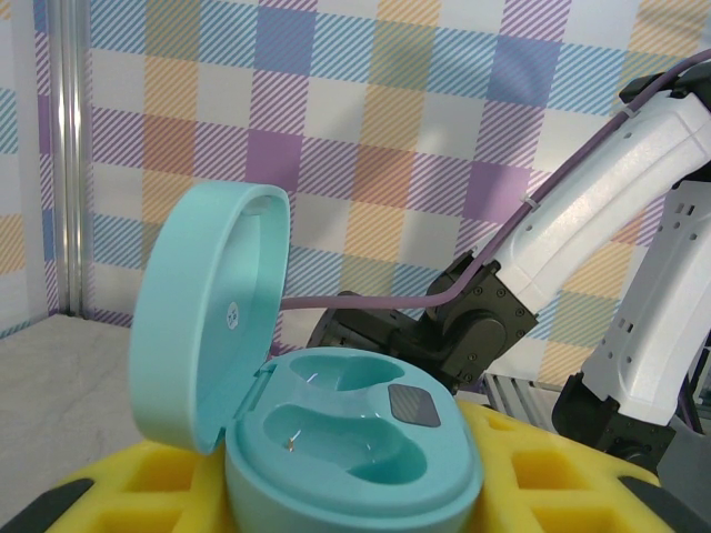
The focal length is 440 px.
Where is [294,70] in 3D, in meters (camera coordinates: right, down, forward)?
(-0.082, -0.300, 0.659)

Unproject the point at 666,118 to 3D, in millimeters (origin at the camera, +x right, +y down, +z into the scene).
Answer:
(215, -101, 292)

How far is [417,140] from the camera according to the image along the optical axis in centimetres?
66.2

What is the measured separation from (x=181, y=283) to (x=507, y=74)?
2.229 feet

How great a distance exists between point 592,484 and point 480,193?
2.105 ft

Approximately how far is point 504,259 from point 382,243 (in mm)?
393

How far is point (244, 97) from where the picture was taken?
0.68 meters

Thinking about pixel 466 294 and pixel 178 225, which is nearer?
pixel 178 225

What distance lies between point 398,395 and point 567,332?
0.71 metres

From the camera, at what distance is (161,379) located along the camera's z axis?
6.0cm

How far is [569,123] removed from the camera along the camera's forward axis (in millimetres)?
631

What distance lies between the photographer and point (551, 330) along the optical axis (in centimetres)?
70.2

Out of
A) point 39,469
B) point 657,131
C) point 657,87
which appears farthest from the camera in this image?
point 39,469

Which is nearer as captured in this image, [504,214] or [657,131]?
[657,131]

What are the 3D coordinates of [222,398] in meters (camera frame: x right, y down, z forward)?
(-0.024, 0.024, 0.081)

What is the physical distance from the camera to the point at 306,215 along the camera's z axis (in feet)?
2.33

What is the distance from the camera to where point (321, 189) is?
2.285ft

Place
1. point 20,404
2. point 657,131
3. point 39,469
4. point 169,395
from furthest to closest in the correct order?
point 20,404, point 39,469, point 657,131, point 169,395

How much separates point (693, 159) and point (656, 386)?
0.583 feet

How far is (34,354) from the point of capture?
0.59 metres

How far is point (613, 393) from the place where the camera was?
0.36m

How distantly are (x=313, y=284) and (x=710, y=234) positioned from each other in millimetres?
531

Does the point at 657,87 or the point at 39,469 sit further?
the point at 39,469
